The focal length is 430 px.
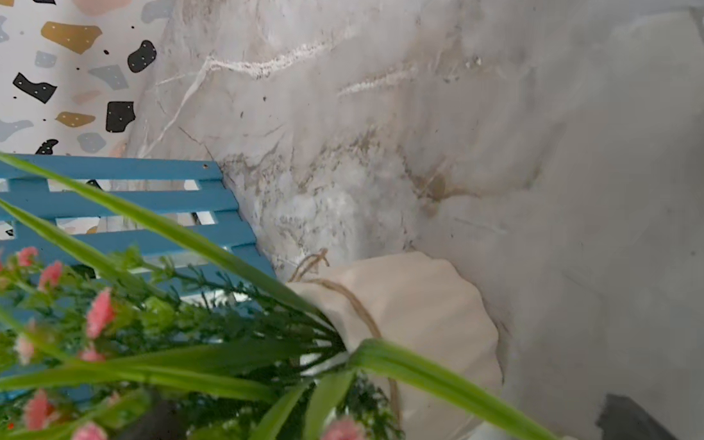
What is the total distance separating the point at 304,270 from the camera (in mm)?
317

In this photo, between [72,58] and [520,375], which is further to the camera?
[72,58]

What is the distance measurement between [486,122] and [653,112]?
7.1 centimetres

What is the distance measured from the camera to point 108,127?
24.95 inches

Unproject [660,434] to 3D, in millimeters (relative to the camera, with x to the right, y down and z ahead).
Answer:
(57, 37, 78)

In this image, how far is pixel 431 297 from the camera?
0.630ft

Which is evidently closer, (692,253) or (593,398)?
(692,253)

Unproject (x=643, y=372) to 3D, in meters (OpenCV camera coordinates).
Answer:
(0.111, 0.053, 0.158)

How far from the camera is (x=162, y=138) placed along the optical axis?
515 mm

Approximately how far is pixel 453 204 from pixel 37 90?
564mm

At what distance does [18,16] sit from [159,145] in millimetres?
181

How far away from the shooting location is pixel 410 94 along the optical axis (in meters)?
0.235

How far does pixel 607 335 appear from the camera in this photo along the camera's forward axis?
6.56 inches

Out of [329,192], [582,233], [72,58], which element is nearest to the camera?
[582,233]

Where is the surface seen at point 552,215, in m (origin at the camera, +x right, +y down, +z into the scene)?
(0.087, -0.002, 0.179)

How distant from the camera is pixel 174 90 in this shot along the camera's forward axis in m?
0.484

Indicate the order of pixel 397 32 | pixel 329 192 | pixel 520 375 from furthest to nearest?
pixel 329 192 > pixel 397 32 > pixel 520 375

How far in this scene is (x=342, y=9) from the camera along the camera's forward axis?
27.4cm

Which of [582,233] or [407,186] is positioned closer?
[582,233]

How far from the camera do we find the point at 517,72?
187mm

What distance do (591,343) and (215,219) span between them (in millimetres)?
294

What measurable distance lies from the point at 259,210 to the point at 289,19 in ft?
0.466

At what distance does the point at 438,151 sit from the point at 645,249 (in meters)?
0.105
